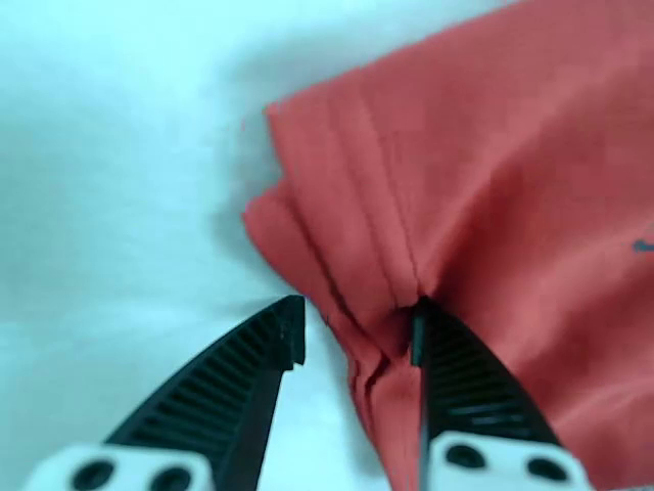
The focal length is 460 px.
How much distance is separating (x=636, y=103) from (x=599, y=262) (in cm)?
4.6

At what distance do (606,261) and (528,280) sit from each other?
0.076ft

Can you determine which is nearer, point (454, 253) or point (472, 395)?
point (472, 395)

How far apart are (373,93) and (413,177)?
0.025 meters

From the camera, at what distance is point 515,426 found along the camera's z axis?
0.083 metres

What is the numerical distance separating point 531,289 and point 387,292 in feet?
0.148

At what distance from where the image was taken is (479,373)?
0.318 ft

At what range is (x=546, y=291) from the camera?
0.142 metres

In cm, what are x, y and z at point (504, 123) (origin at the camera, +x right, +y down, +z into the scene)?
(4.7, -3.3, 12.4)

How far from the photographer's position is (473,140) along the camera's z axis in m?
0.124

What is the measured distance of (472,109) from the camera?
12.3 cm

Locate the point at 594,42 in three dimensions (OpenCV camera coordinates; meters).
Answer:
(0.070, -0.053, 0.121)

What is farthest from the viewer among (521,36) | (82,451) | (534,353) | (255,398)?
(534,353)

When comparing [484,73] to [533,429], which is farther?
[484,73]

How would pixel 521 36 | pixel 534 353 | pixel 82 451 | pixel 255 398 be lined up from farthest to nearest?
pixel 534 353
pixel 521 36
pixel 255 398
pixel 82 451

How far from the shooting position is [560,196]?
0.440 ft

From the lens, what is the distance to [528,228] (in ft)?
0.450

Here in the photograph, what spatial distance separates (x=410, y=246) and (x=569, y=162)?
5.0 cm

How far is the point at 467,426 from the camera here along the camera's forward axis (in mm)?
84

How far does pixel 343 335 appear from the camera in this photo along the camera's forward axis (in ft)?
0.463

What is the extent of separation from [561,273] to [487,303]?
2.4cm

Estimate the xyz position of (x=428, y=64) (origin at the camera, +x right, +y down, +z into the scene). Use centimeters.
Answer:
(2.7, -4.7, 12.1)

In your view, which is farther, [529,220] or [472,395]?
[529,220]
